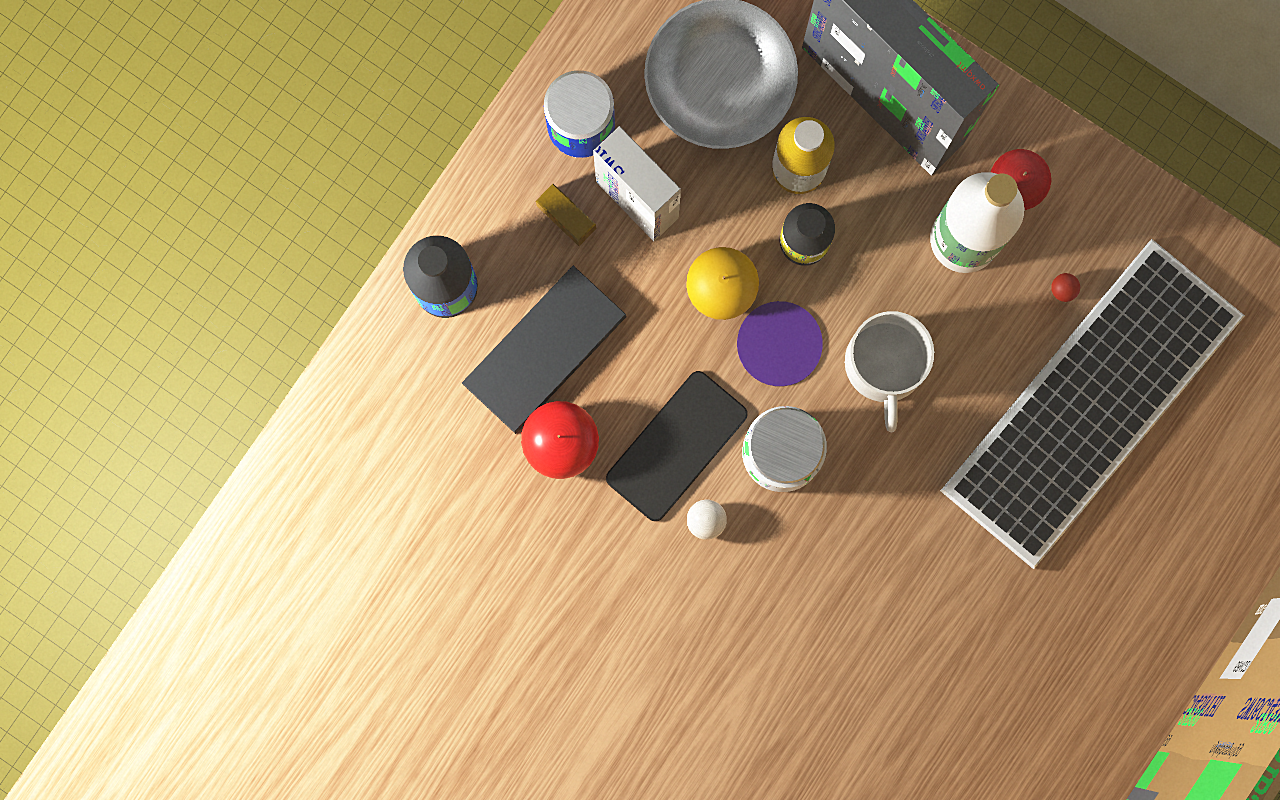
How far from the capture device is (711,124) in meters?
2.904

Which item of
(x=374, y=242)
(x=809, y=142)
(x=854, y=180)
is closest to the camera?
(x=809, y=142)

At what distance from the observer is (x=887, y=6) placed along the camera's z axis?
8.603 ft

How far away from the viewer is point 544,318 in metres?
2.865

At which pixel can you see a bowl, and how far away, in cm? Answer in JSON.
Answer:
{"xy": [721, 73], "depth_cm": 291.4}

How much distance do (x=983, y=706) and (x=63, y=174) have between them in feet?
4.815

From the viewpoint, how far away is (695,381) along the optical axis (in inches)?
113.21

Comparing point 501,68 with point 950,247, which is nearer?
point 950,247

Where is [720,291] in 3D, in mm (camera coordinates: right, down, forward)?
(85, -115, 2823)

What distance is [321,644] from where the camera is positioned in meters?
2.856

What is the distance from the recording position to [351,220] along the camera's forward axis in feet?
11.582

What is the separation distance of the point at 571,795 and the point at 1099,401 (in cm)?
70.6

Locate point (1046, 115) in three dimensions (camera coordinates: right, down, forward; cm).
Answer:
(44.5, -31.1, 291.3)

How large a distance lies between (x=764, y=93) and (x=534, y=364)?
0.390m

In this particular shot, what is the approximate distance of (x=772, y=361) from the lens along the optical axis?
2.882 metres

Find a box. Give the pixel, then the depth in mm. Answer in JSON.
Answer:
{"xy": [636, 183], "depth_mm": 2725}

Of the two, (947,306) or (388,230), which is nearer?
(947,306)

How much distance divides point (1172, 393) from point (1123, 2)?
0.731 meters

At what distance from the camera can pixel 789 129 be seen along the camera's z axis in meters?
2.770
